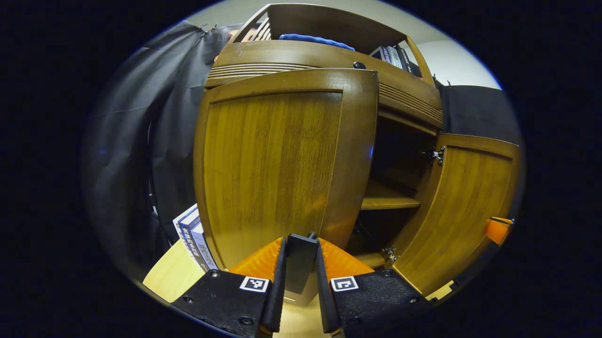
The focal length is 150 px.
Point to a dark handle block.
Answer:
(301, 268)

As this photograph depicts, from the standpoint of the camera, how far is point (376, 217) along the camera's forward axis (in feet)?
1.707

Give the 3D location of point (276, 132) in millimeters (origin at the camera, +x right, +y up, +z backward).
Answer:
(-27, 50, -166)

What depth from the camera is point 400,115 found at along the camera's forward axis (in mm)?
230

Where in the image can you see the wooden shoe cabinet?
(325, 56)

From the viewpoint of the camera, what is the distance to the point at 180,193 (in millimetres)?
510

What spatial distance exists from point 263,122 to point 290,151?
54 millimetres

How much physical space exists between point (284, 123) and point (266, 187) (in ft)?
0.295

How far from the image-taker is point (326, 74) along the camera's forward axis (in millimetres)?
128

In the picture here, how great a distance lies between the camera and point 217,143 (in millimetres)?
199

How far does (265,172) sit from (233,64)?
233mm

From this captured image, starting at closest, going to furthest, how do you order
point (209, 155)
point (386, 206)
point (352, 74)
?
point (352, 74) < point (209, 155) < point (386, 206)

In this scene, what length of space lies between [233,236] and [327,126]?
0.252 metres

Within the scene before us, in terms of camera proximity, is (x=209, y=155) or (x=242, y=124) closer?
(x=242, y=124)

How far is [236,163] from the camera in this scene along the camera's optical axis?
0.192m

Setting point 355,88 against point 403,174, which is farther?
point 403,174

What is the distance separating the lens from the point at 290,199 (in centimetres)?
17.8

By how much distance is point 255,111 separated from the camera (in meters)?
0.170

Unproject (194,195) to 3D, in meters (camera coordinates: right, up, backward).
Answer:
(-0.494, -0.135, -0.566)
